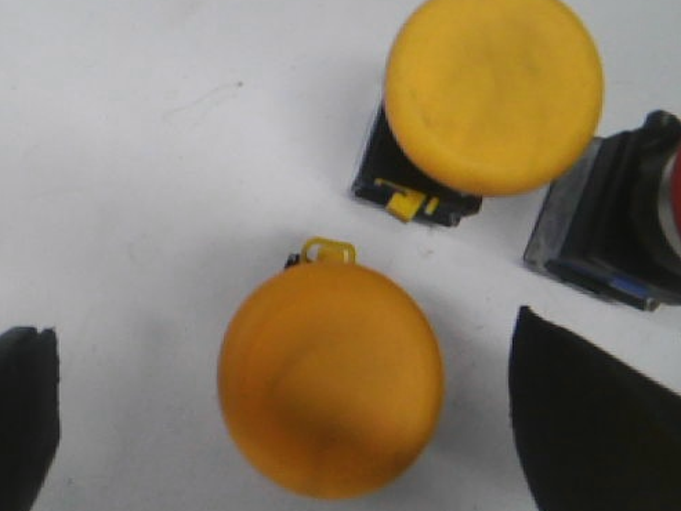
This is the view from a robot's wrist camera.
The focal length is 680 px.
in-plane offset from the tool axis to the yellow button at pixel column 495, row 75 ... Right by 37 millimetres, up by 53 millimetres
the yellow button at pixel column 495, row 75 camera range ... 118 millimetres
